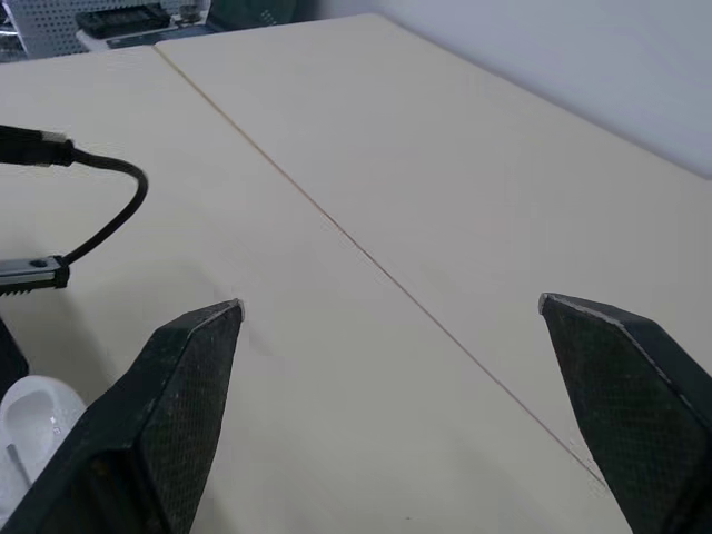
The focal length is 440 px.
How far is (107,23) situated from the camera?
1.025m

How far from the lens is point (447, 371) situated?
0.273 metres

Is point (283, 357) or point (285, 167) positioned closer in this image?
point (283, 357)

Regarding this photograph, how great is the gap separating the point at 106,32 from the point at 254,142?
834mm

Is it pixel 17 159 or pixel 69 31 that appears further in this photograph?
pixel 69 31

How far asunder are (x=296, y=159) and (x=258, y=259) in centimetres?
14.9

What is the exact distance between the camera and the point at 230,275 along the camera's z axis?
311mm

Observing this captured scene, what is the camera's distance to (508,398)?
0.261 metres

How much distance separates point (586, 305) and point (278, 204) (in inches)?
12.57

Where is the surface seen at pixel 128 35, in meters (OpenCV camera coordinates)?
(-0.534, -0.546, 1.002)

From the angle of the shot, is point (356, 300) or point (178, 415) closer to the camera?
point (178, 415)

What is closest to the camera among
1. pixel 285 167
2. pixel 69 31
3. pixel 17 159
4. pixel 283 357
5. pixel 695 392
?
pixel 695 392

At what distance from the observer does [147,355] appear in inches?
2.76

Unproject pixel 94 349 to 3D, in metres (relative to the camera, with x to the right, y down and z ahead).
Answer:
(-0.156, 0.047, 0.255)

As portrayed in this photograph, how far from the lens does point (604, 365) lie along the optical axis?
0.253 ft

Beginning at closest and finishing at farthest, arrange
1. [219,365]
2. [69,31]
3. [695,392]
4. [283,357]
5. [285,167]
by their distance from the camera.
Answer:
[695,392] < [219,365] < [283,357] < [285,167] < [69,31]

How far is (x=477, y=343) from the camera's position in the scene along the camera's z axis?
290mm

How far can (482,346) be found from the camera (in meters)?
0.288

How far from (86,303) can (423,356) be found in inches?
8.58

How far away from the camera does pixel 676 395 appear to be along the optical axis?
0.061m

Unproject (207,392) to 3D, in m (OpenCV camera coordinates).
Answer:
(-0.027, 0.022, 0.078)

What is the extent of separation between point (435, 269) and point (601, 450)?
0.859 feet

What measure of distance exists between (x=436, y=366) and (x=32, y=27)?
4.615ft
